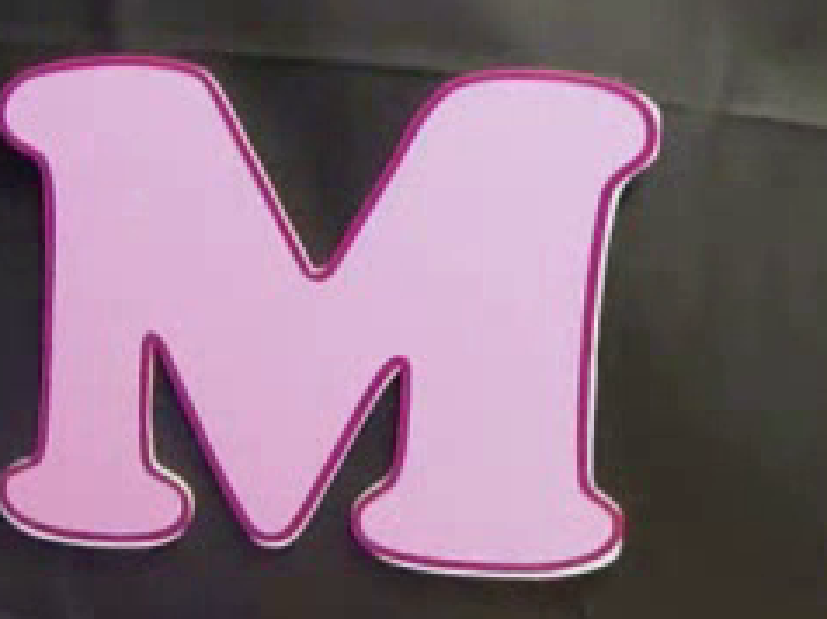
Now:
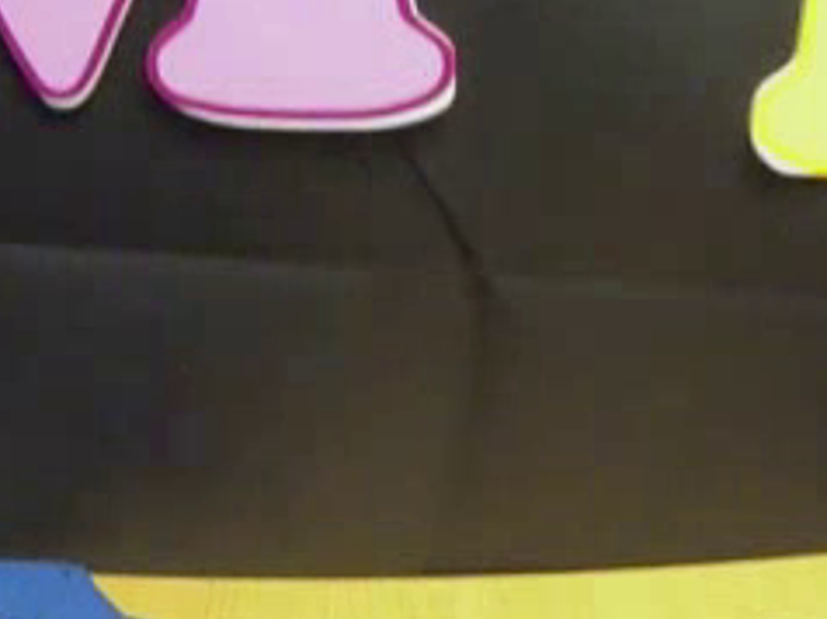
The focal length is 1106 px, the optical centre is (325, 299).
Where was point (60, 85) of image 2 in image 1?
[270, 529]
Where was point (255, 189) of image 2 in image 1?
[432, 615]
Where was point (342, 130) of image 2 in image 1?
[518, 579]
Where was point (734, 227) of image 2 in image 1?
out of view
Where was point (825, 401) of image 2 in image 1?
out of view
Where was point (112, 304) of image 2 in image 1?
out of view
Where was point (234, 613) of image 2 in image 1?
out of view
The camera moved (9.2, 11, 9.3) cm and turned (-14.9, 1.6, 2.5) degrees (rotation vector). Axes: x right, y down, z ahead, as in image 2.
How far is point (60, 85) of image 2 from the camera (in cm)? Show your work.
Same point in image 1: (270, 529)
Lens distortion: too large to triangulate
Depth by eye ≈ 56.2 cm
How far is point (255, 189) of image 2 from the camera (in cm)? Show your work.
Same point in image 1: (432, 615)
Lens distortion: too large to triangulate
Depth by eye ≈ 59.2 cm
